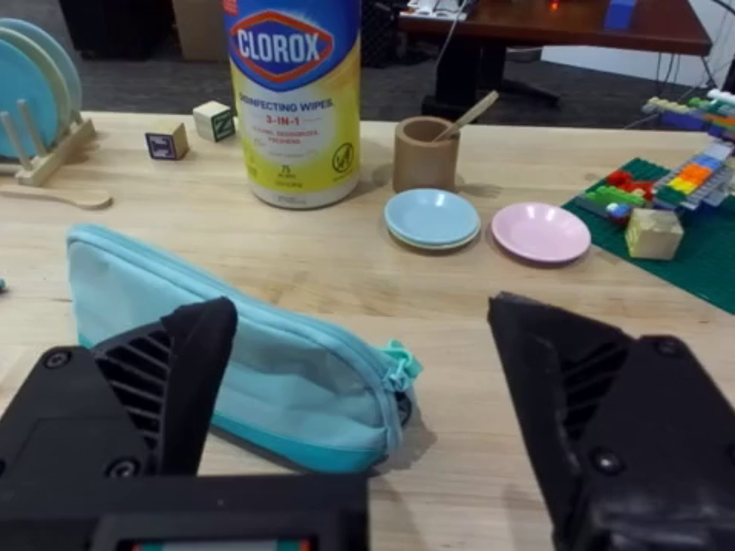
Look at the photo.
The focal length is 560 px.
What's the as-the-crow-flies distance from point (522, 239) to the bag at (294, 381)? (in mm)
259 mm
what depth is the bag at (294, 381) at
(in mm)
282 mm
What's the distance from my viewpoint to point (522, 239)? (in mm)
464 mm
